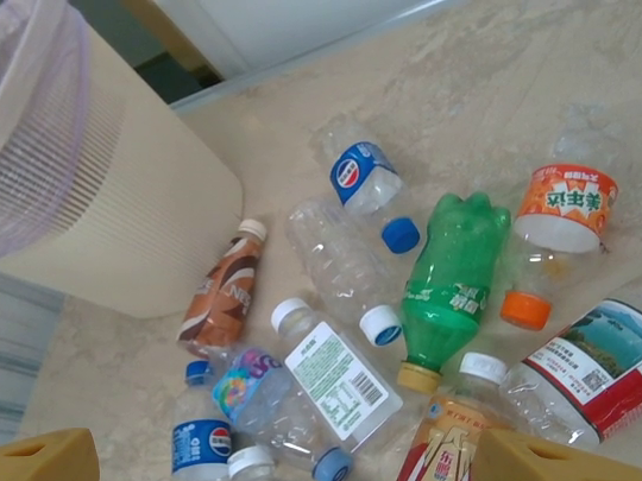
the green bottle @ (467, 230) L-R distance from jaws:
5 inches to the right
distance from fingertips to the orange cap @ (523, 309):
11 inches
fingertips to the green bottle along approach axis:
11 inches
